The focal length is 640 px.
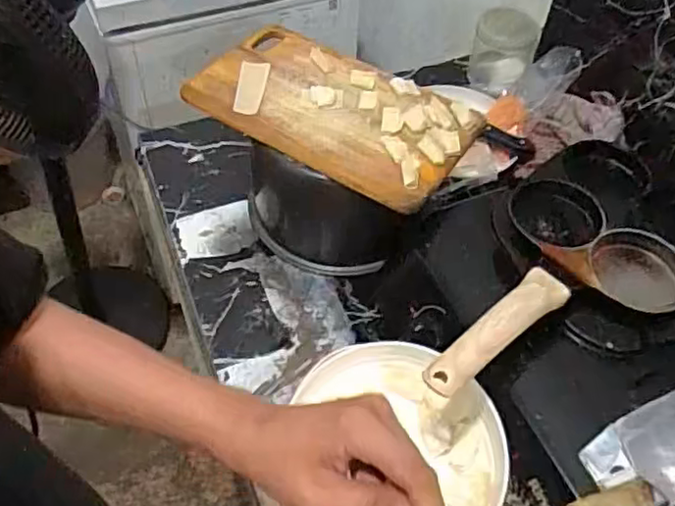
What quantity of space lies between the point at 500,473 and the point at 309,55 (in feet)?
1.666

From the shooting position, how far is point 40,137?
975mm

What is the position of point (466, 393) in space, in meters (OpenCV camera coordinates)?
(0.117, 0.126, 0.596)

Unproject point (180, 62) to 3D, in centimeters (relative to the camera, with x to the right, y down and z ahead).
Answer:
(-27.6, -33.5, 108.1)

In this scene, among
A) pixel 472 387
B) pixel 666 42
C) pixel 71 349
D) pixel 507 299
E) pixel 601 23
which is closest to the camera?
pixel 71 349

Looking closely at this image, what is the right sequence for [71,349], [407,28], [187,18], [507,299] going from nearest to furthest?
[71,349] < [507,299] < [187,18] < [407,28]

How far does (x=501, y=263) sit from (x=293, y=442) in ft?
1.303

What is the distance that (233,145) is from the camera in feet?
2.887

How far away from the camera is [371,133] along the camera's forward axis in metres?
0.687

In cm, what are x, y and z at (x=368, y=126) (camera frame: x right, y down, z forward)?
(3.4, -14.3, 69.5)

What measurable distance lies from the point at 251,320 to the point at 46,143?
50.5 cm

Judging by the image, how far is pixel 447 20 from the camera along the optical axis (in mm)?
1160

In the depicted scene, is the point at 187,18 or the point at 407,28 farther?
the point at 407,28

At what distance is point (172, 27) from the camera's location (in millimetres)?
1044

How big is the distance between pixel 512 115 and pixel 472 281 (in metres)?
0.315

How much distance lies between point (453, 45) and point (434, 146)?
613 millimetres

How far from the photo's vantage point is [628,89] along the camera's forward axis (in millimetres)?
818

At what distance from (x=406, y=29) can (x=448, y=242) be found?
62.6 centimetres

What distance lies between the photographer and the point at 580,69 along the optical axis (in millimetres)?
879

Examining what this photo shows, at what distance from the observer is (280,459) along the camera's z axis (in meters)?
0.366

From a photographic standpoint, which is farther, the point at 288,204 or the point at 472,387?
the point at 288,204

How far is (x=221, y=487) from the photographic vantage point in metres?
1.412

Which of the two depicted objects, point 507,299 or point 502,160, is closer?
point 507,299
